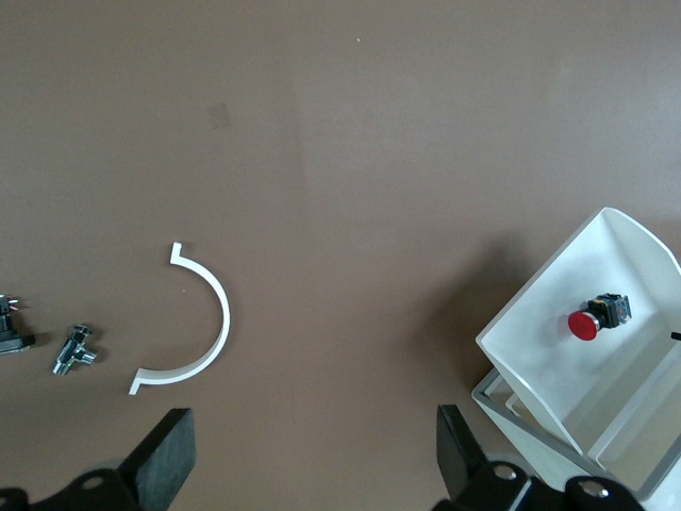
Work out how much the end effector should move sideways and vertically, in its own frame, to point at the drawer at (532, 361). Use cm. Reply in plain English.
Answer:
It's 24.9 cm right and 9.7 cm down.
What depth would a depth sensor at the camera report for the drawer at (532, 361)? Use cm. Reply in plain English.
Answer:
52.1 cm.
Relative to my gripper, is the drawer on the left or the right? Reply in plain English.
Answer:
Should be right.
